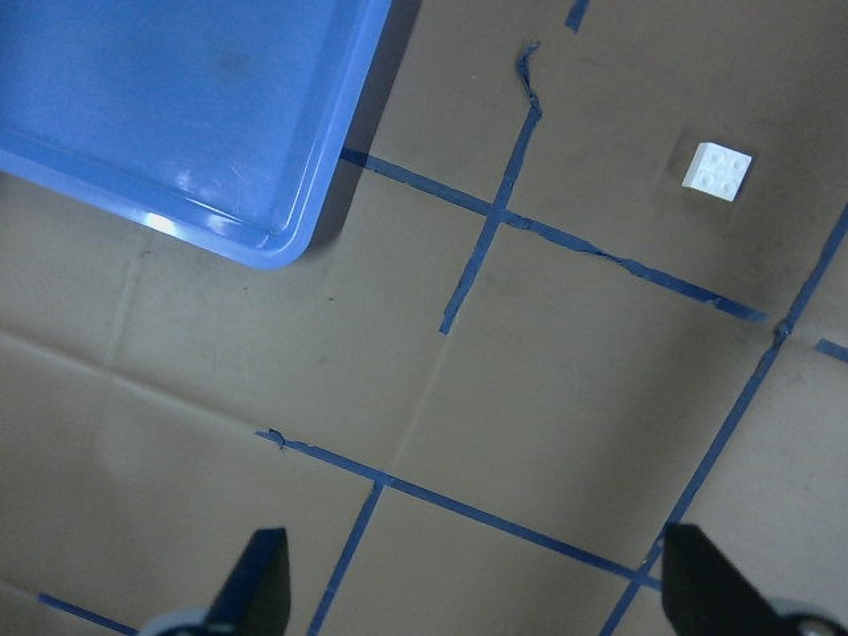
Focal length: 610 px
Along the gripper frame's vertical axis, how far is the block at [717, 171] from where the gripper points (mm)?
135mm up.
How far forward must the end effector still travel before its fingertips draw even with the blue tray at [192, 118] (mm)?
310mm.
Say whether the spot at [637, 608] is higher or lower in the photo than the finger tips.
Lower.
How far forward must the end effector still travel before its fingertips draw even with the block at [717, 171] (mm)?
275mm.
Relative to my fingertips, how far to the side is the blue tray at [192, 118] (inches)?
7.3in to the left.
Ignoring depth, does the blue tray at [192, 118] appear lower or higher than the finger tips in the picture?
Higher.
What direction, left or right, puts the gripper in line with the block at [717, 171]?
Right.
